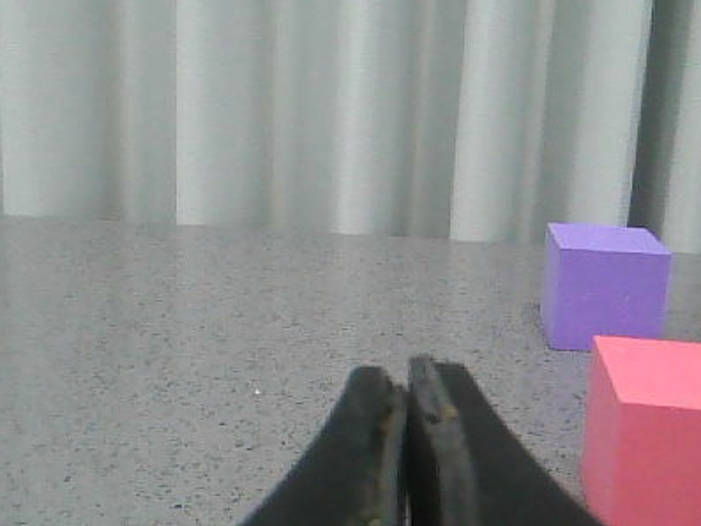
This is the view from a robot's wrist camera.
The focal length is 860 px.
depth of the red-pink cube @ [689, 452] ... 28.3 cm
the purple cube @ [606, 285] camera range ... 47.3 cm
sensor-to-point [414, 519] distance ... 11.0 cm
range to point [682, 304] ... 57.0 cm
